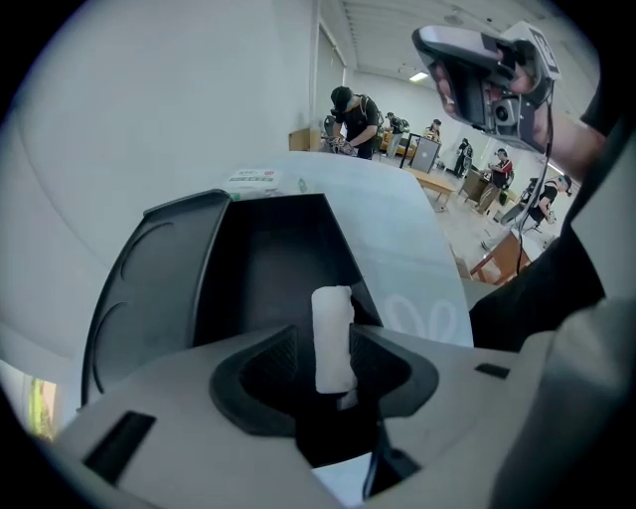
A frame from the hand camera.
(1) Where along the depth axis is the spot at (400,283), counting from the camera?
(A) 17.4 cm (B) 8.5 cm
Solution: (A)
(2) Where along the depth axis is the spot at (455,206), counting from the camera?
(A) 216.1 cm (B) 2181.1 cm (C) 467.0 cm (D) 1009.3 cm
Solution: (A)
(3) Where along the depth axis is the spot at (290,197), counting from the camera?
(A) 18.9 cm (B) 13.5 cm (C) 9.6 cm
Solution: (A)
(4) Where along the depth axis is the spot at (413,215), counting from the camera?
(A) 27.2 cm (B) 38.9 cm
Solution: (A)
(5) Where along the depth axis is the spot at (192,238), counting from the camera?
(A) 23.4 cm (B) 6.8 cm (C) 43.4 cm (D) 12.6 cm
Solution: (D)
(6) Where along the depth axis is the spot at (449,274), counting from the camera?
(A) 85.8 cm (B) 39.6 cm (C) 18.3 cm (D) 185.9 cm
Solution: (C)
